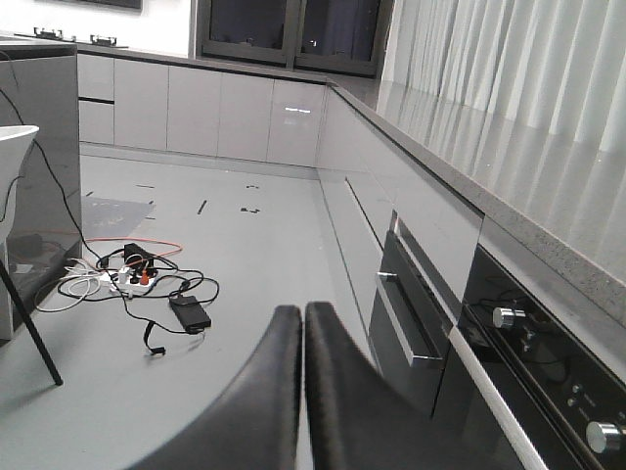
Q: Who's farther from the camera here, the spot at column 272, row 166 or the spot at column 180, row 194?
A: spot at column 272, row 166
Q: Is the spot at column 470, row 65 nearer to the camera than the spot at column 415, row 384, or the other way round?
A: spot at column 415, row 384
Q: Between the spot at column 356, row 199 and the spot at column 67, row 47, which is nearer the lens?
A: spot at column 67, row 47
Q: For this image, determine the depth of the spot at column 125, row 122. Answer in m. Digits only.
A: 3.67
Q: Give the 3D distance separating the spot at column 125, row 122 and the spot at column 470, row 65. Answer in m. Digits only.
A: 2.49
